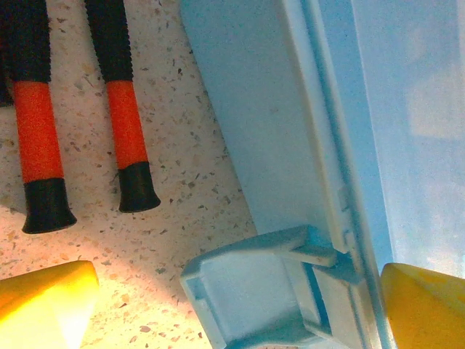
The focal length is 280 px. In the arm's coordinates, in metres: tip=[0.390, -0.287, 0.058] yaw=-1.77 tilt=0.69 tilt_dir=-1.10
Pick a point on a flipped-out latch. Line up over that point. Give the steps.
Flipped-out latch: pixel (254, 287)
Going straight down, the gripper lands at: (221, 268)
Error right in the image ~ 0.012 m
Error up in the image ~ -0.010 m
Image right, in the arm's axes = (cos(yaw), sin(yaw)) = (cos(-1.77), sin(-1.77)) = (-0.198, -0.980)
Image up, in the arm's axes = (-sin(yaw), cos(yaw)) = (0.980, -0.198)
Move = error right * image right + error up * image up = 0.012 * (-0.198, -0.980) + (-0.010) * (0.980, -0.198) = (-0.012, -0.010) m
New position = tip + move = (0.390, -0.287) + (-0.012, -0.010) = (0.378, -0.297) m
Distance to move = sqrt((-0.012)**2 + (-0.010)**2) = 0.016 m
Lined up already (within 0.02 m)? 0.016 < 0.02, so yes
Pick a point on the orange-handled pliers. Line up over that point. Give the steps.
Orange-handled pliers: pixel (33, 123)
Going straight down, the gripper lands at: (221, 268)
Error right in the image ~ -0.055 m
Error up in the image ~ 0.050 m
Image right, in the arm's axes = (cos(yaw), sin(yaw)) = (cos(-1.77), sin(-1.77)) = (-0.198, -0.980)
Image up, in the arm's axes = (-sin(yaw), cos(yaw)) = (0.980, -0.198)
Move = error right * image right + error up * image up = -0.055 * (-0.198, -0.980) + 0.050 * (0.980, -0.198) = (0.060, 0.044) m
New position = tip + move = (0.390, -0.287) + (0.060, 0.044) = (0.450, -0.243) m
Distance to move = sqrt(0.060**2 + 0.044**2) = 0.074 m
Lined up already (within 0.02 m)? 0.074 >= 0.02, so no
